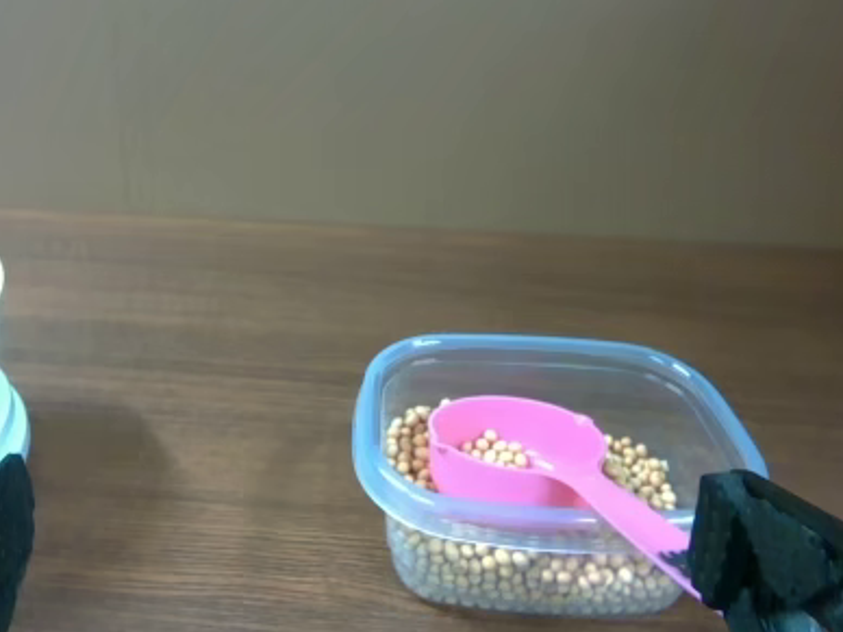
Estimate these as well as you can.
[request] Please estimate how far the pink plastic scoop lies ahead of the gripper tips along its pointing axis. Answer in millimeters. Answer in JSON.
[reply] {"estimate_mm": 182}
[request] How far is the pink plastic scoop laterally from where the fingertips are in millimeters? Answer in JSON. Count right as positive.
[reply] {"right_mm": 82}
